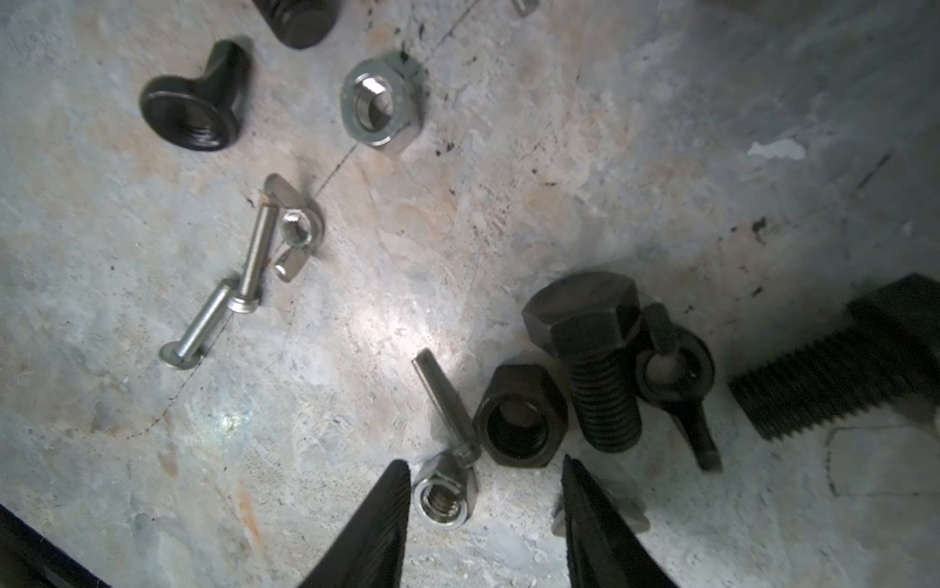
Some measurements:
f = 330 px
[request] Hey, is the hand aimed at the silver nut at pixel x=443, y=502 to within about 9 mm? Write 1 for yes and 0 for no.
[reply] 0
